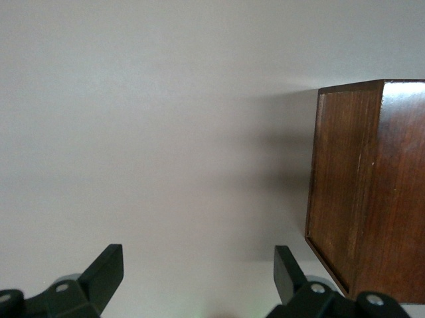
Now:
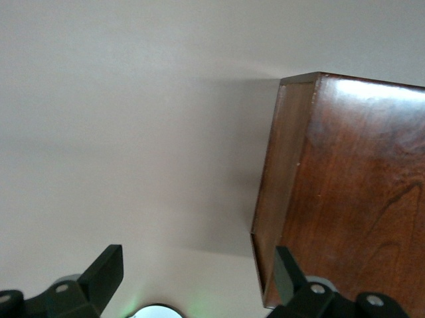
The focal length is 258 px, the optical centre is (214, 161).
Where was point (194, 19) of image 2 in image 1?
[233, 44]
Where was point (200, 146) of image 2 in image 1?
[249, 161]
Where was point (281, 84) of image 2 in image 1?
[320, 93]
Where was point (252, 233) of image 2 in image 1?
[308, 237]
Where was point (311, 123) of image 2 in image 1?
[382, 125]
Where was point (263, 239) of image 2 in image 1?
[329, 240]
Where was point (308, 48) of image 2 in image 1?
[340, 57]
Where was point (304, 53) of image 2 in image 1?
[336, 62]
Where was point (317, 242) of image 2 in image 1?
[396, 233]
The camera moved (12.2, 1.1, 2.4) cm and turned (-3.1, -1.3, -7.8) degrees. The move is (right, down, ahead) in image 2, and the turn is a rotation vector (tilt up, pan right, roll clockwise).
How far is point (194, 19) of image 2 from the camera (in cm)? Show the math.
In image 1: (233, 44)
Lens distortion: small
Corrected for the turn = (233, 44) rotated by (3.1, 1.3, 7.8) degrees = (257, 31)
Parallax in x = 257 − 194 = 63 px
Pixels from centre = 257 − 214 = 43 px
Depth = (focal length × move right − pixels from centre × move ahead) ÷ parallax = (258 × 12.2 − 43 × 2.4) ÷ 63 = (3147.6 − 103.2) ÷ 63 = 3044.4 ÷ 63 = 48.3 cm
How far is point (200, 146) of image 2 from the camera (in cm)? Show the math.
In image 1: (249, 161)
Lens distortion: small
Corrected for the turn = (249, 161) rotated by (3.1, 1.3, 7.8) degrees = (256, 152)
Parallax in x = 256 − 200 = 56 px
Pixels from centre = 256 − 214 = 42 px
Depth = (focal length × move right − pixels from centre × move ahead) ÷ parallax = (258 × 12.2 − 42 × 2.4) ÷ 56 = (3147.6 − 100.8) ÷ 56 = 3046.8 ÷ 56 = 54.4 cm
